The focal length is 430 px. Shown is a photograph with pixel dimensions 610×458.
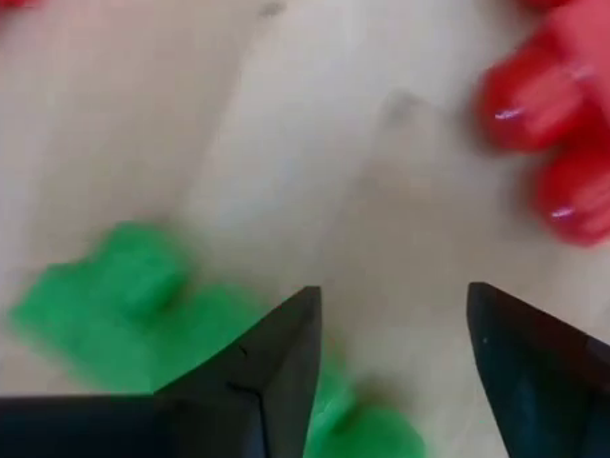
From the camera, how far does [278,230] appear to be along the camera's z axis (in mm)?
141

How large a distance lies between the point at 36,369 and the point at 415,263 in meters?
0.135

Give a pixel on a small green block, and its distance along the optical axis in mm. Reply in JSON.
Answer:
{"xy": [119, 306], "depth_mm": 122}

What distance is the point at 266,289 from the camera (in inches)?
5.66

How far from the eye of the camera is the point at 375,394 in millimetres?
142

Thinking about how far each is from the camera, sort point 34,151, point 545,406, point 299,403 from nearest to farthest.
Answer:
point 545,406
point 299,403
point 34,151

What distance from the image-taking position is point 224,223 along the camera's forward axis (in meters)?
0.144

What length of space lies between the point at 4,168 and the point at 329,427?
0.134 m

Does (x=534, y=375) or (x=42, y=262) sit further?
(x=42, y=262)

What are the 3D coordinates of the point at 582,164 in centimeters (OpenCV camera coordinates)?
(7.3, -1.7, 10.6)

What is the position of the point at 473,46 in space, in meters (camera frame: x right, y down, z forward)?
(0.052, -0.057, 0.128)

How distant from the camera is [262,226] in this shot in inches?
5.59

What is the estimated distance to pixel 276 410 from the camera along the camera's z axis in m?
0.070

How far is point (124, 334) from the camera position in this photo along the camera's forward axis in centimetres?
12.0

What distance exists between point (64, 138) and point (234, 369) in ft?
0.386

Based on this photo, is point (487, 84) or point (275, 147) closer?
point (487, 84)

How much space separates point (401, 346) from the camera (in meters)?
0.140

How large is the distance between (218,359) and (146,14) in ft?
0.392
